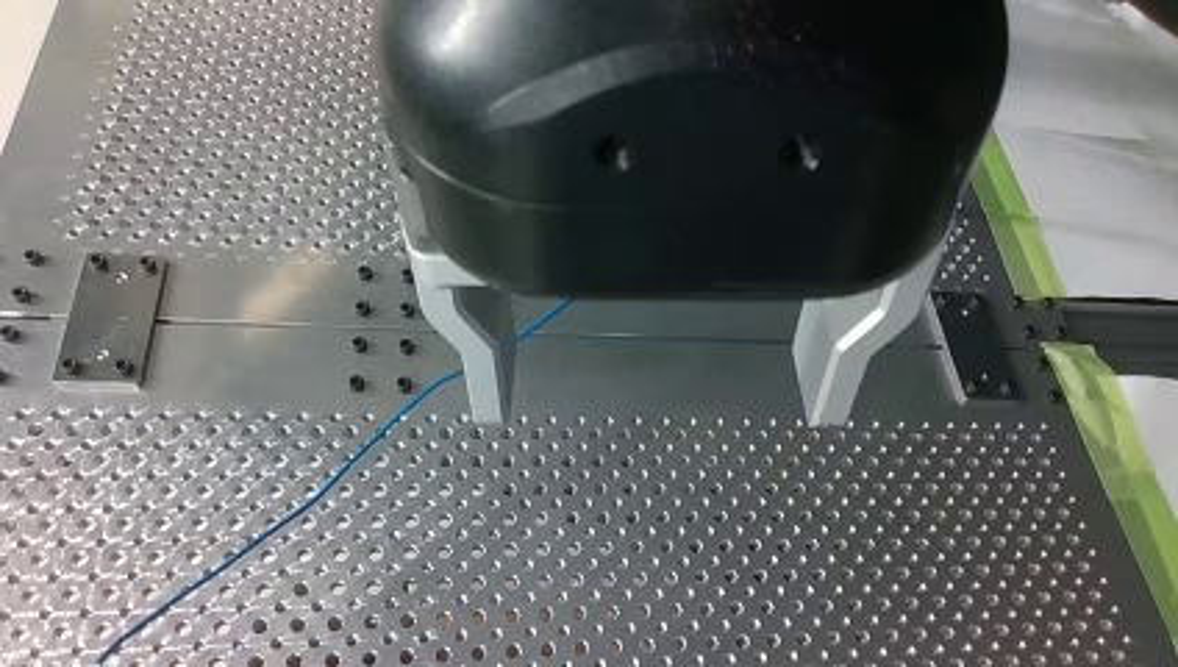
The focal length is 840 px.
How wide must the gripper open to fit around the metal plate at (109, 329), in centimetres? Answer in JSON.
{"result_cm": 5.3}
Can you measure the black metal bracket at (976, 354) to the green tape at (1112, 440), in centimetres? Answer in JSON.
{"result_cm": 12.0}
